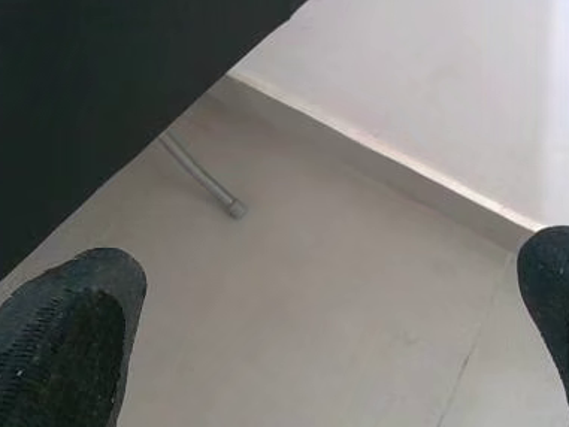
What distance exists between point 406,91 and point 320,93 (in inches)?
6.62

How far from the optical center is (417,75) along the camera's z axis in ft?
2.90

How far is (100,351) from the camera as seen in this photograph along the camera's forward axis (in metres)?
0.08

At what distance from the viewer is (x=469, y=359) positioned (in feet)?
3.17

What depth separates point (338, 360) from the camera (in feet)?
3.11

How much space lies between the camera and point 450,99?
0.88 m

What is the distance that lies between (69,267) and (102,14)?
16.9cm

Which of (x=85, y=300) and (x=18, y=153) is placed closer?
(x=85, y=300)

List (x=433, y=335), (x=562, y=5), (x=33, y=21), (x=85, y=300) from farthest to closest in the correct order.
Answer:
(x=433, y=335) > (x=562, y=5) > (x=33, y=21) > (x=85, y=300)

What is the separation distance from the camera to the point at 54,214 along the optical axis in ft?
0.85

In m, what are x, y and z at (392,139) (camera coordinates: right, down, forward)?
(0.177, -0.122, 1.000)

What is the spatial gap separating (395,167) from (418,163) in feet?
0.20

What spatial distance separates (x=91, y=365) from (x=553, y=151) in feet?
2.84

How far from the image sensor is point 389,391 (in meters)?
0.92

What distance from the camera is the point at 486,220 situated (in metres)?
1.02

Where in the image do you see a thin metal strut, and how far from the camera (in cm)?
[202,175], 110.7 cm

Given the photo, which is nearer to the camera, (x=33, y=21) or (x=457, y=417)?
(x=33, y=21)

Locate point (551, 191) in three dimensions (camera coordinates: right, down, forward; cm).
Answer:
(39.3, -3.2, 88.6)
